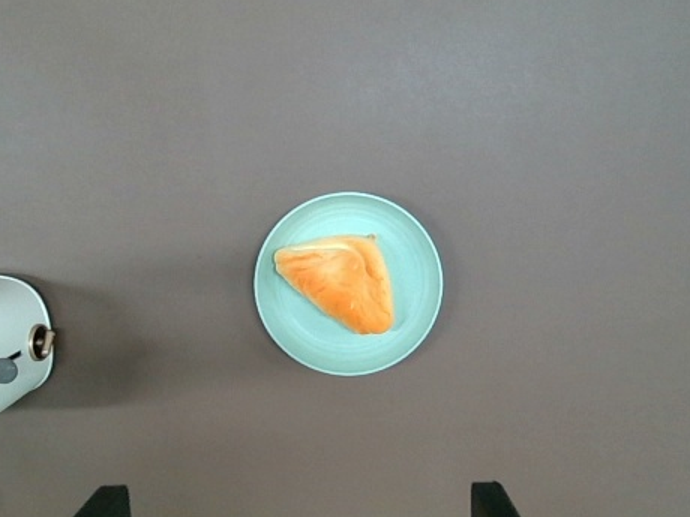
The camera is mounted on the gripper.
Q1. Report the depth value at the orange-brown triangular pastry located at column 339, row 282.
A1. Close to 584 millimetres.

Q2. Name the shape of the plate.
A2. Round

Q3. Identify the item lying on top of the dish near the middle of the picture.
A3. It looks like a golden-brown baked pastry.

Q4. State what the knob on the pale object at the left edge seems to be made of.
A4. Shiny metal, by its look

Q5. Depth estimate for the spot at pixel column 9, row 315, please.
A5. Somewhere near 564 millimetres.

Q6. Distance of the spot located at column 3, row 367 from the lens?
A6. Approximately 513 millimetres.

